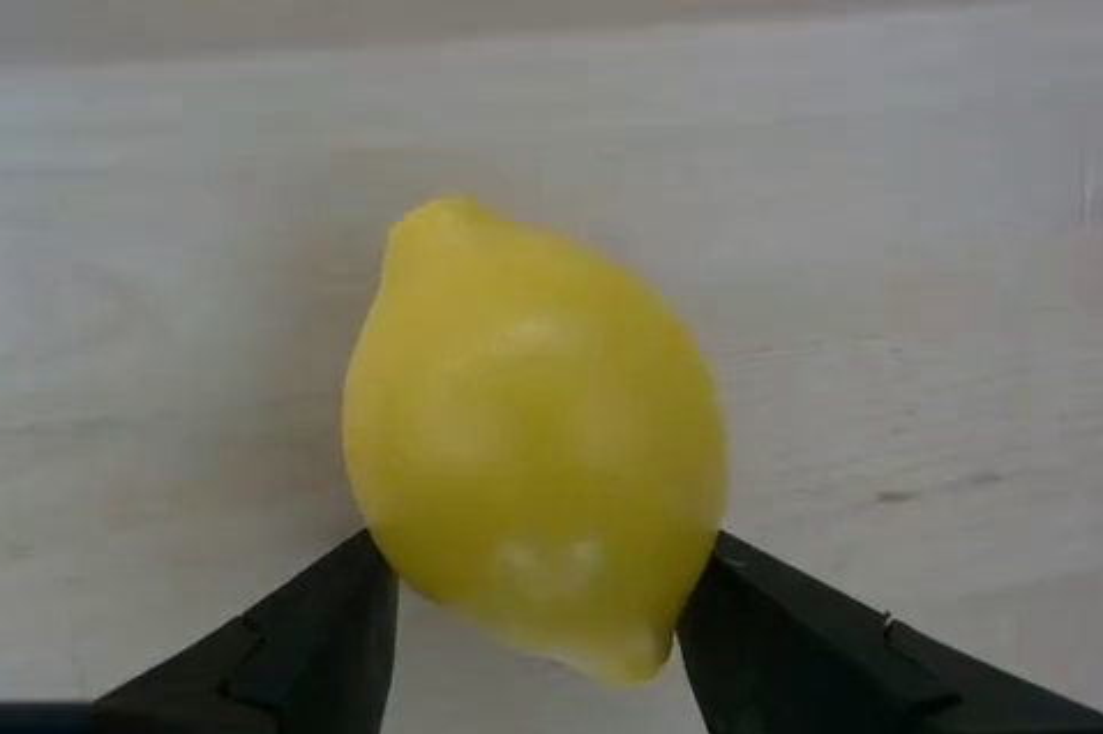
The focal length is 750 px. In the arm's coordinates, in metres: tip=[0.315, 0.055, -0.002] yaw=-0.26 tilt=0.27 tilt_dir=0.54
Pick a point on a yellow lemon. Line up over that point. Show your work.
Yellow lemon: at (536, 439)
Where the gripper would land: (516, 552)
Gap right in the image ≈ -0.005 m (measured in the arm's xy plane; from this camera angle, the point appears right of the landing spot)
Gap up in the image ≈ 0.022 m
Image right, in the arm's axes = (cos(yaw), sin(yaw)) = (cos(-0.26), sin(-0.26)) = (0.966, -0.257)
Image up, in the arm's axes = (-sin(yaw), cos(yaw)) = (0.257, 0.966)
Move = gap right * image right + gap up * image up = -0.005 * (0.966, -0.257) + 0.022 * (0.257, 0.966) = (0.001, 0.023) m
New position = tip + move = (0.315, 0.055) + (0.001, 0.023) = (0.316, 0.078) m
Distance to move = sqrt(0.001^2 + 0.023^2) = 0.023 m
Lined up before the move (within 0.02 m)? 0.023 >= 0.02, so no
